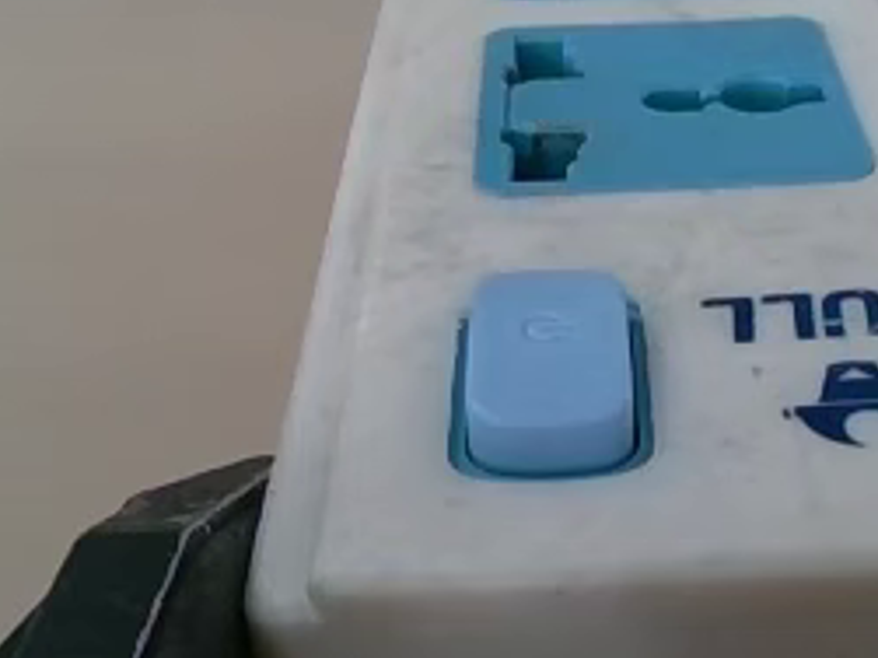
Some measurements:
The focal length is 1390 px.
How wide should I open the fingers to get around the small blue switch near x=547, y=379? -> 0.4 inches
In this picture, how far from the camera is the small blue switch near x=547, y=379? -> 3.4 inches
